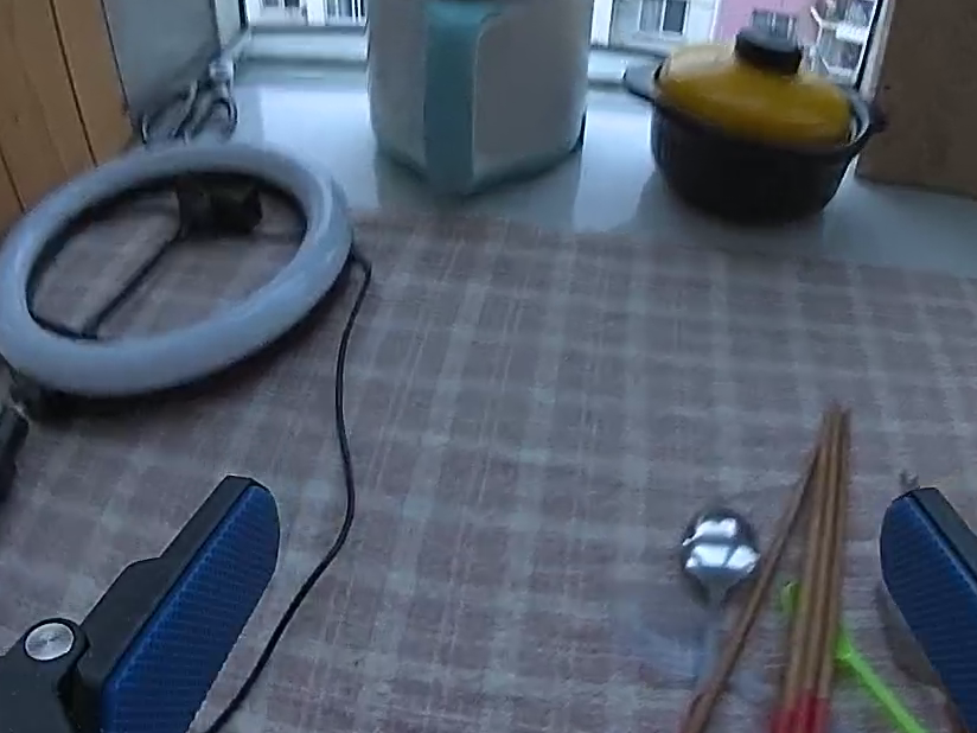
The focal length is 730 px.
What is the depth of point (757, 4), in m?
0.65
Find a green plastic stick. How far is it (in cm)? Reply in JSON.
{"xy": [908, 726], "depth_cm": 23.9}
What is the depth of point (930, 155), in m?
0.58
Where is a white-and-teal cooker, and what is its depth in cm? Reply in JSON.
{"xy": [481, 68], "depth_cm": 44.8}
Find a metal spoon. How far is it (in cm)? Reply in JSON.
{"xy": [719, 554], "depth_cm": 31.0}
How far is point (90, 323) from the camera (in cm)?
36.0
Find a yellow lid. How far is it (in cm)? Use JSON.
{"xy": [748, 127], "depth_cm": 47.3}
